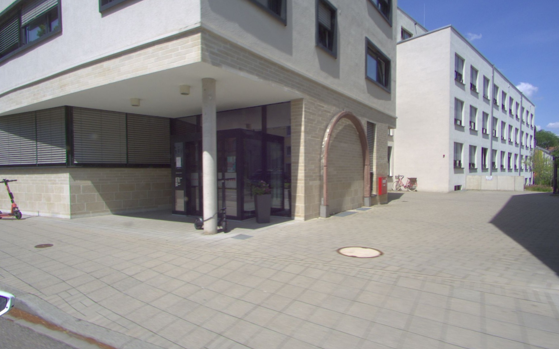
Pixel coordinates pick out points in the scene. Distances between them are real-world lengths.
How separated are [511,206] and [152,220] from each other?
13948 mm

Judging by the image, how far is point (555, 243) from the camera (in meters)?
5.74

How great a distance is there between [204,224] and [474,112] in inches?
1021

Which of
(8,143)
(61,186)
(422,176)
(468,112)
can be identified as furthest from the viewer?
(468,112)

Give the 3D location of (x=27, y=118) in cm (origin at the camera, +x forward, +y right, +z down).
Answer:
(1000, -854, -184)

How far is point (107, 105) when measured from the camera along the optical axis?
9104 mm

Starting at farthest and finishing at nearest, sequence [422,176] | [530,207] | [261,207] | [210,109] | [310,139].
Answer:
1. [422,176]
2. [530,207]
3. [310,139]
4. [261,207]
5. [210,109]

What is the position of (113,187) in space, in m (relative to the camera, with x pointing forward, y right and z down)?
(9.87, -5.58, 0.41)

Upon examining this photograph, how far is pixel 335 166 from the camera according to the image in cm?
979

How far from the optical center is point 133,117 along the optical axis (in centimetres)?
1036

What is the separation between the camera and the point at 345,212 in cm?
1003

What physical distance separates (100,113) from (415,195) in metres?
17.0

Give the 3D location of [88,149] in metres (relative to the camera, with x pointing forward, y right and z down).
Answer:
(9.39, -6.09, -0.77)

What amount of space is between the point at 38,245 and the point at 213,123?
4150 mm

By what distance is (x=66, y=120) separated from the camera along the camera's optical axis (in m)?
9.13

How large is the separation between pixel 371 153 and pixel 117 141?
9.78 m

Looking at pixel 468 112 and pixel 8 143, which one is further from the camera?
pixel 468 112

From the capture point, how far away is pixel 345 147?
34.0 feet

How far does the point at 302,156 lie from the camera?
8.31 metres

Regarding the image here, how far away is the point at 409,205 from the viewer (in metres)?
13.2

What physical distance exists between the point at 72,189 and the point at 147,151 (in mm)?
2569

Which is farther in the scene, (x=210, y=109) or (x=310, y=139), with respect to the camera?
(x=310, y=139)
